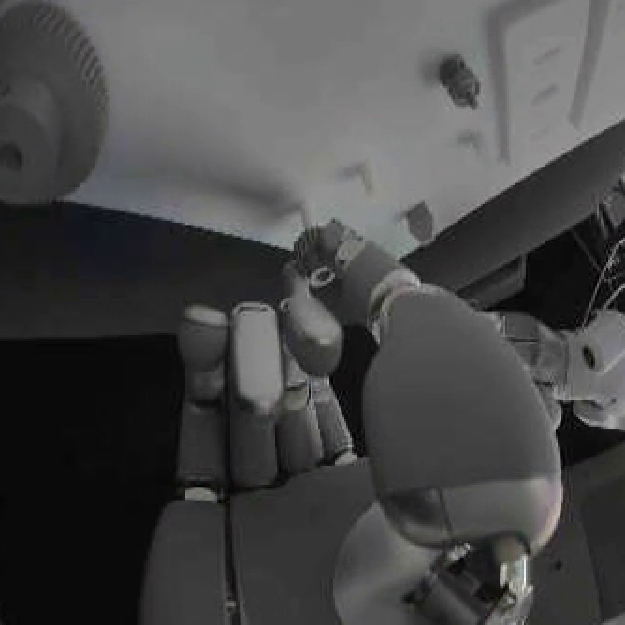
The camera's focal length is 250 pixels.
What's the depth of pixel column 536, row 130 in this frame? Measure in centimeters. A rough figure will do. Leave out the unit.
11
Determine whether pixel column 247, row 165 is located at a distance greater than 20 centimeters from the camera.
no
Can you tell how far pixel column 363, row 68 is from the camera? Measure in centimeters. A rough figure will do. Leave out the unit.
8
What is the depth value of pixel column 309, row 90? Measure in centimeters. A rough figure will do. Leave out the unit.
9
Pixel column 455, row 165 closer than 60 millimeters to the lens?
no
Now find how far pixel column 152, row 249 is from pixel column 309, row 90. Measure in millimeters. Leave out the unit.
126
